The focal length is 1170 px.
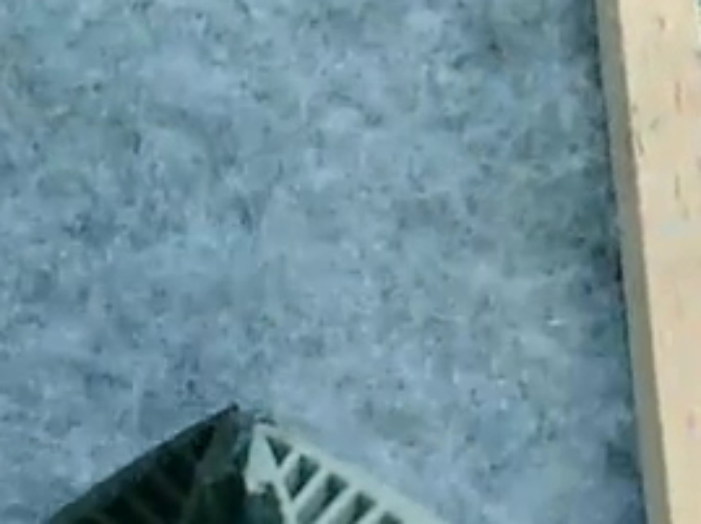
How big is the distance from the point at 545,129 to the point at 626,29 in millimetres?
14

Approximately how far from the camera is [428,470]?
133 mm

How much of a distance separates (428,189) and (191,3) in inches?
1.38

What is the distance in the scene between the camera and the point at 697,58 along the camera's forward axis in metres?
0.132

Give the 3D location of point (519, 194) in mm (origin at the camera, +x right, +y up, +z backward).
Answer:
(19, 8, -136)

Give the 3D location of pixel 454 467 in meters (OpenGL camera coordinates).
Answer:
(0.012, -0.023, -0.133)

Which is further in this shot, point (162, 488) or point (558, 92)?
point (558, 92)

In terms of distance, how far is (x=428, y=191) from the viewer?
136mm

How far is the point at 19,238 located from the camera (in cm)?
13.3

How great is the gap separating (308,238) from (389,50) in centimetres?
2.4

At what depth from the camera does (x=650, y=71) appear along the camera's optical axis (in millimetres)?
132

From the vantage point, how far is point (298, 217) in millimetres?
135

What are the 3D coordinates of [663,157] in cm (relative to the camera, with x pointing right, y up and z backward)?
(3.4, 1.1, -13.1)

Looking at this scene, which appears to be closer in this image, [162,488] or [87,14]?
[162,488]

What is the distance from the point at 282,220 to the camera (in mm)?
135

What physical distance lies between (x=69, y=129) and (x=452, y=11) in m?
0.047

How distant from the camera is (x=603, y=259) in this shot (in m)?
0.136

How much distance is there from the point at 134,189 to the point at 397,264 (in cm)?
3.1

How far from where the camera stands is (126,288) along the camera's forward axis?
5.25 inches
